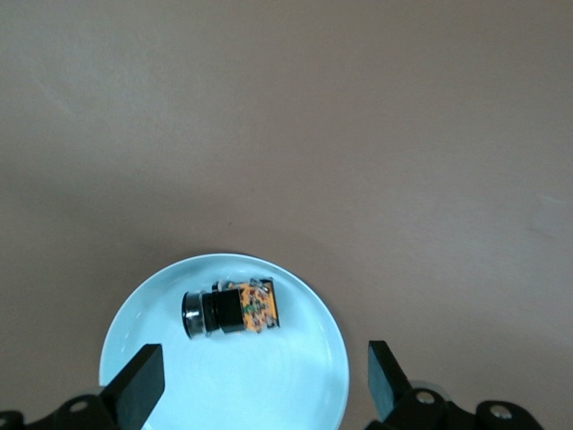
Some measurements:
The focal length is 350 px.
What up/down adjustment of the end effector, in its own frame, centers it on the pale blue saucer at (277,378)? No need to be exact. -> The TCP, moving up or down in the gripper's own frame to center on the pale blue saucer at (277,378), needs to go 7 cm down.
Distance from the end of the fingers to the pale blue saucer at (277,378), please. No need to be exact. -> About 12 cm from the pale blue saucer at (277,378).
